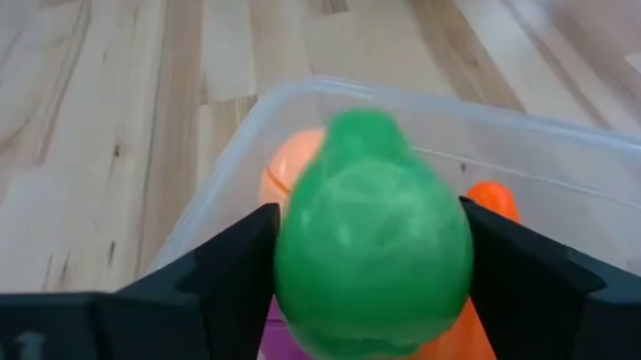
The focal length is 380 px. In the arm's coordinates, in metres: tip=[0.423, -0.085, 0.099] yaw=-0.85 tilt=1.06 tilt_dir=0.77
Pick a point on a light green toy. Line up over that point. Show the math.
Light green toy: at (373, 254)
Spot straight below the gripper: (363, 218)
Error right in the picture ≈ 0.001 m
Error up in the picture ≈ -0.025 m
Picture right, in the arm's axes = (cos(yaw), sin(yaw)) = (cos(-0.85), sin(-0.85)) = (0.660, -0.751)
Picture up, in the arm's axes = (-sin(yaw), cos(yaw)) = (0.751, 0.660)
Move = error right × picture right + error up × picture up = 0.001 × (0.660, -0.751) + (-0.025) × (0.751, 0.660) = (-0.018, -0.017) m
New position = tip + move = (0.423, -0.085) + (-0.018, -0.017) = (0.405, -0.102) m
Length of the move = √((-0.018)² + (-0.017)²) = 0.025 m
Lined up before the move (within 0.02 m)? 0.025 ≥ 0.02, so no
